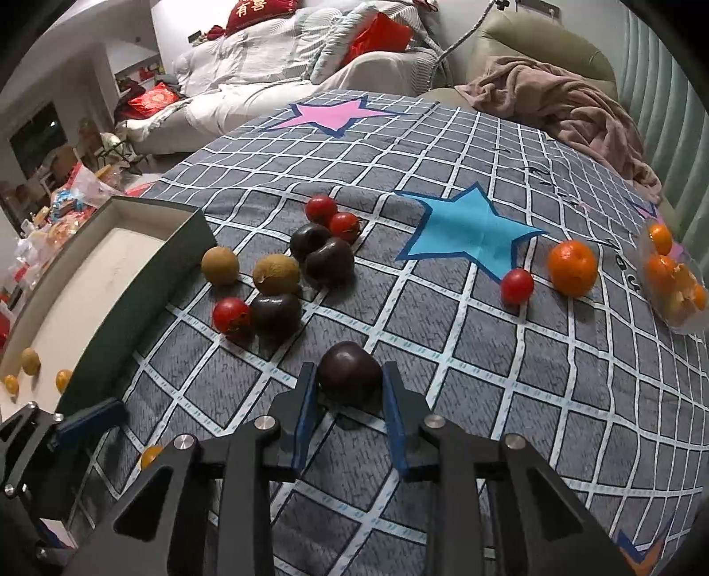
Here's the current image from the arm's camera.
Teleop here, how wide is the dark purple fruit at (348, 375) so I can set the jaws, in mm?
28

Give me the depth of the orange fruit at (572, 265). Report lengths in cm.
13.0

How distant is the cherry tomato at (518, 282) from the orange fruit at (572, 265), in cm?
4.7

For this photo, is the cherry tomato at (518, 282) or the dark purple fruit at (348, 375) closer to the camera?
dark purple fruit

